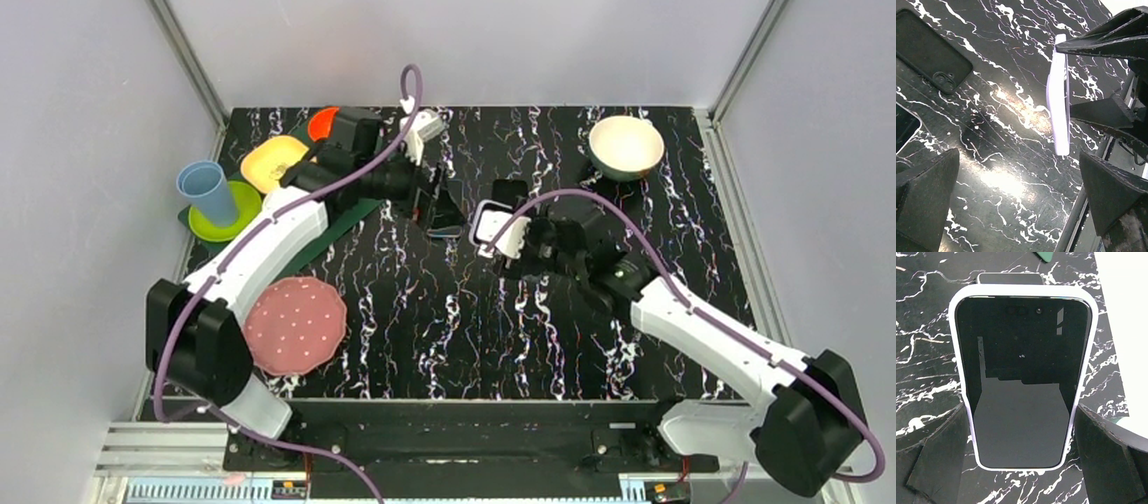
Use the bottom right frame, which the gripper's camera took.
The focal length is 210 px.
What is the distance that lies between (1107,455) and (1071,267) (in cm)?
48.9

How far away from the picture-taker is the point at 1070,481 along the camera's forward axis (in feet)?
1.45

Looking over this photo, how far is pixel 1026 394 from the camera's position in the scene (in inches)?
5.18

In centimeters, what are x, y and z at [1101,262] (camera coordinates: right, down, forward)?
(20.6, -30.0, 52.8)

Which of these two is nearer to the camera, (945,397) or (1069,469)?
(945,397)

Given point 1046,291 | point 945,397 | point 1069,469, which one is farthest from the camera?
point 1069,469

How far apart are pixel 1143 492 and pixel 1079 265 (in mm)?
534

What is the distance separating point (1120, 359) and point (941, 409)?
49.9 centimetres

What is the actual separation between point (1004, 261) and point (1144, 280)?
1.097 feet

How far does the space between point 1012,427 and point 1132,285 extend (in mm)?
512

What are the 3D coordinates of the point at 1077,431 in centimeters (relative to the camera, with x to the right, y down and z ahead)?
(3.6, 3.5, 13.4)

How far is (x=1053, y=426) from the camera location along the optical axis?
0.15 meters

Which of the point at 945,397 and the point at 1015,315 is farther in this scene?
the point at 945,397

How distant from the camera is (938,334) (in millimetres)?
290

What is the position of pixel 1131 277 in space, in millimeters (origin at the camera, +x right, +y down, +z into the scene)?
(263, -241, 490)

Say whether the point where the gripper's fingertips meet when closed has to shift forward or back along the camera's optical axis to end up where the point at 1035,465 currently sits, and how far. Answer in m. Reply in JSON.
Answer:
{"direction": "forward", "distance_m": 0.028}

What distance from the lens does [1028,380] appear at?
0.12 m

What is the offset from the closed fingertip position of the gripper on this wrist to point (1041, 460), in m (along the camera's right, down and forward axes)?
(0.017, 0.049, 0.024)

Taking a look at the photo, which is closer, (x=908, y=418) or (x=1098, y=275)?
(x=908, y=418)

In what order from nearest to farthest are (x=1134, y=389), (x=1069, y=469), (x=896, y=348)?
1. (x=896, y=348)
2. (x=1069, y=469)
3. (x=1134, y=389)

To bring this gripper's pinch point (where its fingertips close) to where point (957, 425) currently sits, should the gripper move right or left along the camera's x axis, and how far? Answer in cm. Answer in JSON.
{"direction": "left", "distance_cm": 3.6}

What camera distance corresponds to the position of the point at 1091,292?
1.688ft

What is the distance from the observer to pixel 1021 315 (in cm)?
10.2

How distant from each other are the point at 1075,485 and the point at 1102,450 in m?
0.42

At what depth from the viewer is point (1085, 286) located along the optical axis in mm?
502

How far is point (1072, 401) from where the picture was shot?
134mm

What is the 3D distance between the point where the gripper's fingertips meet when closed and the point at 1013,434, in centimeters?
2.2
